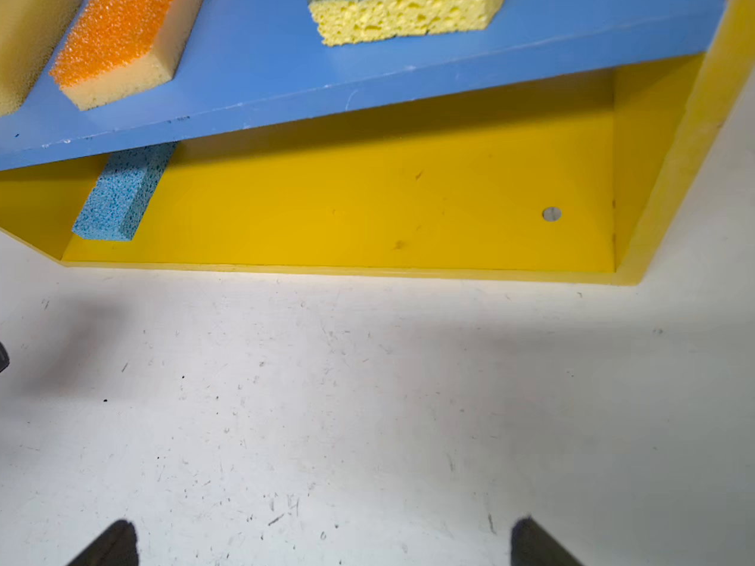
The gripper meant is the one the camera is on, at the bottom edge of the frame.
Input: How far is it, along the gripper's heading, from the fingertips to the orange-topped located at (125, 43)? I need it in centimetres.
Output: Roughly 16.2cm ahead of the tips.
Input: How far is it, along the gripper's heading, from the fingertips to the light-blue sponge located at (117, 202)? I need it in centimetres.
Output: Roughly 33.8cm ahead of the tips.
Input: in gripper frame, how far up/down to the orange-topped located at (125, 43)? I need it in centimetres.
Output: You'd move 10.9cm up.
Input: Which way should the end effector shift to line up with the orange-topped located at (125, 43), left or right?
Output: Confirmed: left.
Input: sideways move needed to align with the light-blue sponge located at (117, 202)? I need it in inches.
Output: Estimate: 8.2in left.
